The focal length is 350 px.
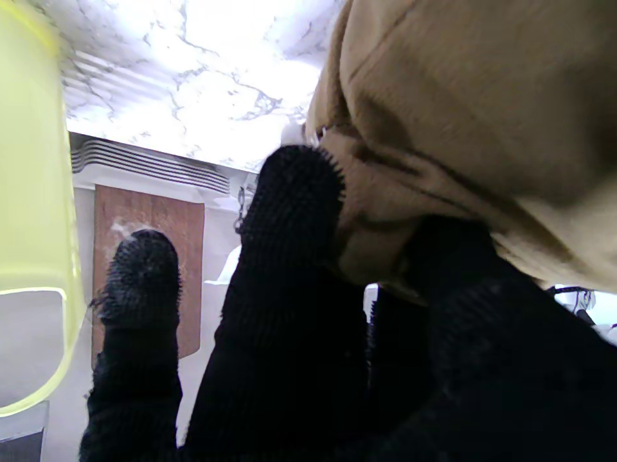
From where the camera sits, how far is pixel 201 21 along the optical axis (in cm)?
21.2

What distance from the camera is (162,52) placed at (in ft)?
0.807

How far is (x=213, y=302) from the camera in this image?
570 millimetres

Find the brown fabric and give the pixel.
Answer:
(483, 115)

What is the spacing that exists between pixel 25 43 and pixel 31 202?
9.5 centimetres

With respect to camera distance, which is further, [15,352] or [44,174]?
[15,352]

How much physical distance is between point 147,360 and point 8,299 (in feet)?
1.302

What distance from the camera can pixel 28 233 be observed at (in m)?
0.185

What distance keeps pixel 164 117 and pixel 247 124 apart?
0.277 ft

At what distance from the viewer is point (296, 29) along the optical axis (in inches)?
8.68

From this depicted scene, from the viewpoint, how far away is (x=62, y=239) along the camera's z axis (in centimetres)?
21.0

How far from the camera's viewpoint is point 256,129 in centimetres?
39.8

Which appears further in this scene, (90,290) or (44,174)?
(90,290)

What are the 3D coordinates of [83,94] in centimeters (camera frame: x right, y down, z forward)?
(-20.0, -12.2, 31.1)

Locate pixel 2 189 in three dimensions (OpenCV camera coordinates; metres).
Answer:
(-0.156, -0.021, 0.176)

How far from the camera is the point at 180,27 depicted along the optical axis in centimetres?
21.8

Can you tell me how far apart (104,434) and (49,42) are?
9.96 inches

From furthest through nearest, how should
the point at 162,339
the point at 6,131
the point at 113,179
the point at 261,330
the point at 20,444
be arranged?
the point at 113,179 > the point at 20,444 > the point at 6,131 > the point at 162,339 > the point at 261,330
